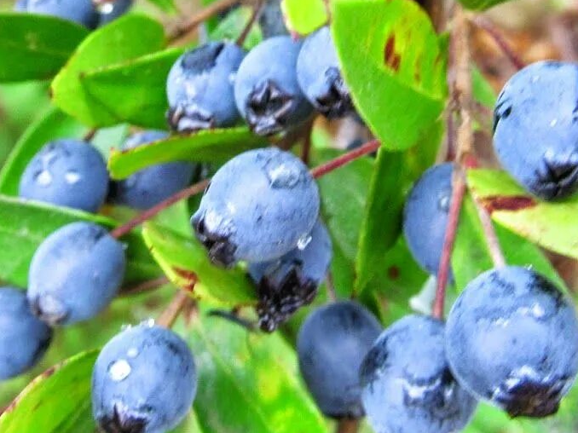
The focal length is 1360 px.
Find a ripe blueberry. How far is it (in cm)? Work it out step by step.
Position in the image: (515, 342)
Opposite edges: (483, 272), (548, 415)
Apparent size = √((548 − 483)² + (415 − 272)²) = 157 px
Actual size ≈ 1.1 cm
Depth = focal length × actual size / apparent size = 1360 × 1.1 / 157 = 9.5 cm
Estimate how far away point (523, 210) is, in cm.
9.6
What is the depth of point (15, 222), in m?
0.113
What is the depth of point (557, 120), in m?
0.093
